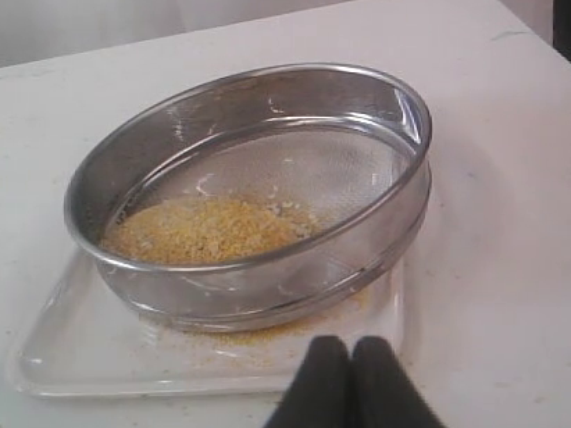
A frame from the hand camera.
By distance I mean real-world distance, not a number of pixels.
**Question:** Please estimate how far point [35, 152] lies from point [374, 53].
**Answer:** The Euclidean distance from point [35, 152] to point [374, 53] measures 28.4 cm.

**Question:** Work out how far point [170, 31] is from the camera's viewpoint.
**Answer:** The depth of point [170, 31] is 72.5 cm.

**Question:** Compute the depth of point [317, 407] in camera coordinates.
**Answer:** Looking through the camera, point [317, 407] is about 9.1 cm away.

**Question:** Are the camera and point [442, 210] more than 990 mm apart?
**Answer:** No

